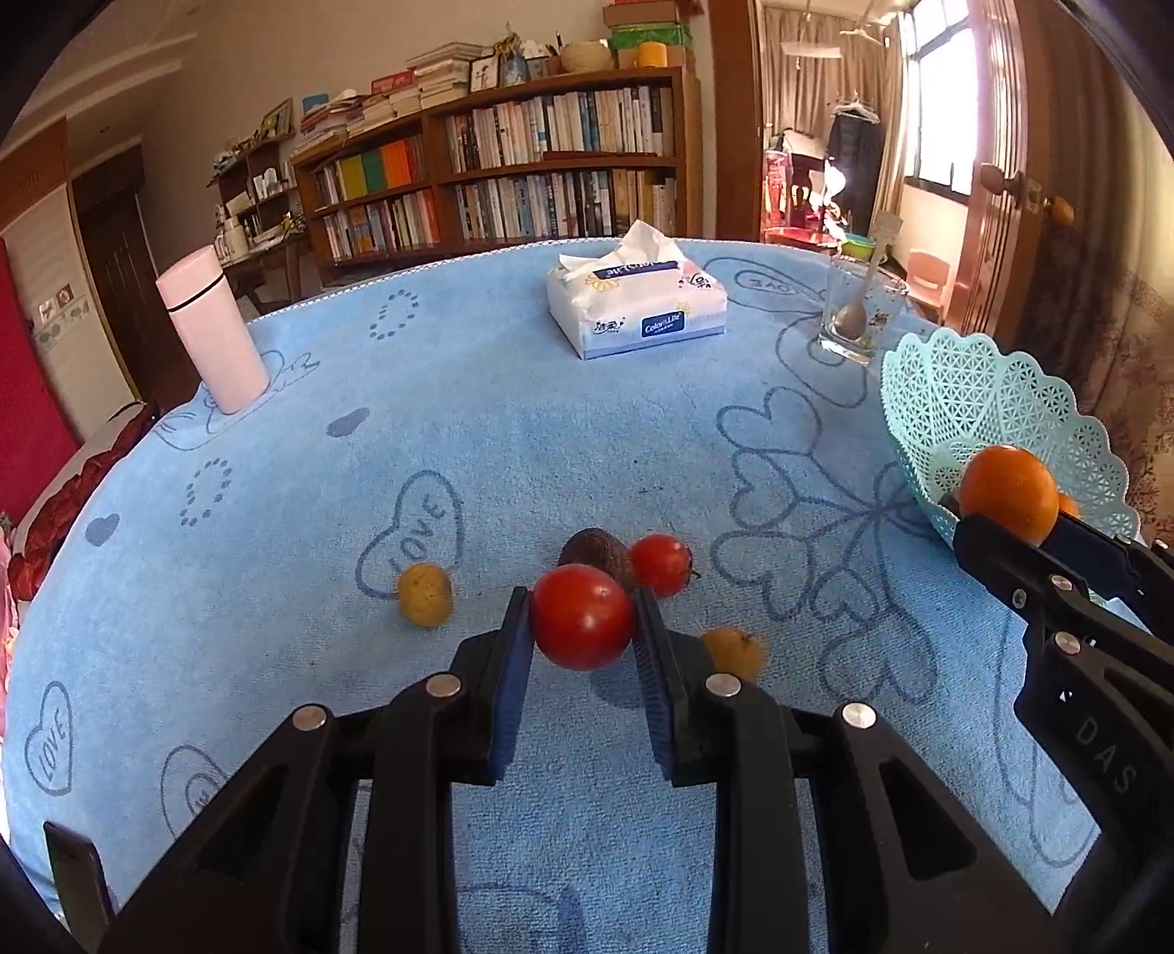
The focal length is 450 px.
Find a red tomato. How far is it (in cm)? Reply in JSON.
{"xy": [580, 614], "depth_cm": 10.4}
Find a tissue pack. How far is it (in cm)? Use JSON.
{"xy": [642, 296], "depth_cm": 30.8}
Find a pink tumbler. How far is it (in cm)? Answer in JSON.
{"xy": [221, 323], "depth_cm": 28.8}
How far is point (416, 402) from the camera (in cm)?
30.0
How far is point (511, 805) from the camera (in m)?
0.131
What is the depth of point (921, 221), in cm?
247.5
